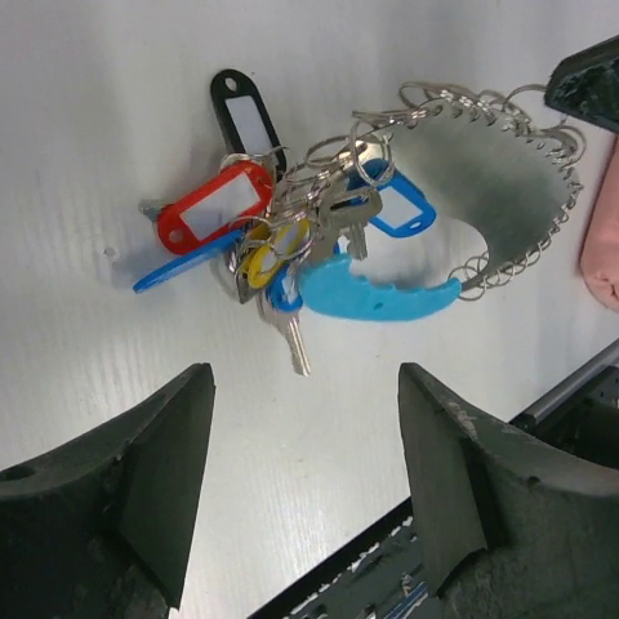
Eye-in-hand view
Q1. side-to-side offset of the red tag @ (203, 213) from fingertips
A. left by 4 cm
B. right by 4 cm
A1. A

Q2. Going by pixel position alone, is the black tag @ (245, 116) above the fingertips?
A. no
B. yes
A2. B

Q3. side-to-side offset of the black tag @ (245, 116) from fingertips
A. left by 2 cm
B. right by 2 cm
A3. A

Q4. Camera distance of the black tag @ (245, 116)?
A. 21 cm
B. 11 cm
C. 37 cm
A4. A

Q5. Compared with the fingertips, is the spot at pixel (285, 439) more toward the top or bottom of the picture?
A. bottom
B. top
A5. A

